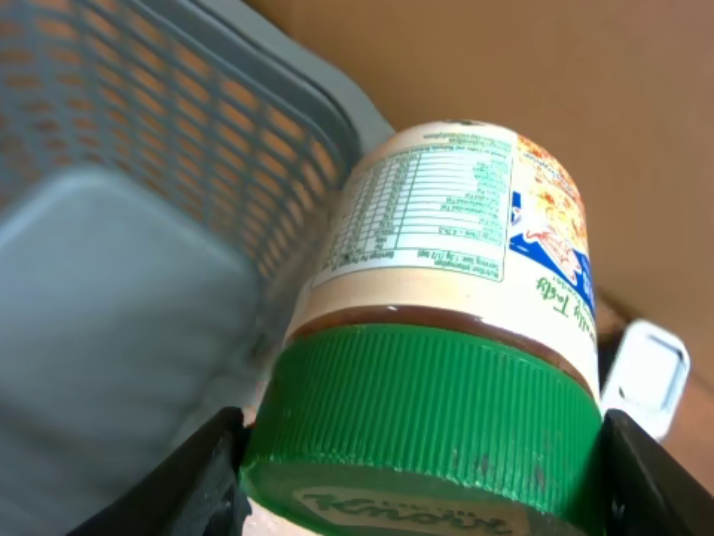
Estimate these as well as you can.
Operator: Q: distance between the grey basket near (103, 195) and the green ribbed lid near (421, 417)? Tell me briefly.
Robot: About 49.9 centimeters.
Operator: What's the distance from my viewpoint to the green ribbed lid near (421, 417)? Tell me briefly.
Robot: About 7.1 centimeters.
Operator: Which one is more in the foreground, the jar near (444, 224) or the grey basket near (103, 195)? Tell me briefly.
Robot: The jar, I think.
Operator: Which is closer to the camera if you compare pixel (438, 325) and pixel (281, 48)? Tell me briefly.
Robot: Pixel (438, 325) is closer to the camera.
